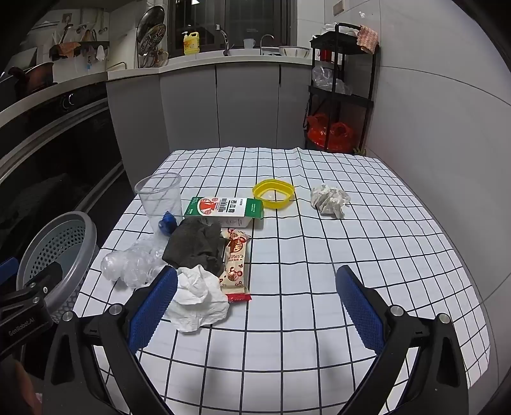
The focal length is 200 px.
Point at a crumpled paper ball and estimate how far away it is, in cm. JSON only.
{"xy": [331, 199], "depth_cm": 32.3}
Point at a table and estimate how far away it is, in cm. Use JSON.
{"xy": [319, 255], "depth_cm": 26.9}
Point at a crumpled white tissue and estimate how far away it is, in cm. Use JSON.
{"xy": [200, 300], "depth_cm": 17.8}
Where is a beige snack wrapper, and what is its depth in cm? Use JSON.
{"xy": [235, 265], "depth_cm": 21.4}
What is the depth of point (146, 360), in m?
0.15
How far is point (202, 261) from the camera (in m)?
0.21
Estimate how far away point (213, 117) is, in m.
1.05
